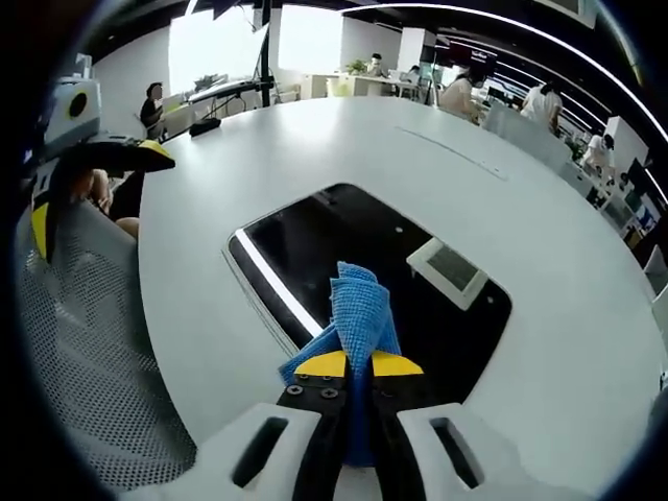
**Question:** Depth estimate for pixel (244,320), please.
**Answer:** 140 mm.

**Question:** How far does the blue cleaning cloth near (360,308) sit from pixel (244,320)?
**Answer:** 88 mm.

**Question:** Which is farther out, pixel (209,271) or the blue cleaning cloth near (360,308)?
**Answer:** Pixel (209,271).

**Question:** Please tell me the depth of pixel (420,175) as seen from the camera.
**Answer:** 300 mm.

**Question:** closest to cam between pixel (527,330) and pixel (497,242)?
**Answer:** Pixel (527,330).

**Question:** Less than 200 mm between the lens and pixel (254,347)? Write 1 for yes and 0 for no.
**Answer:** 1

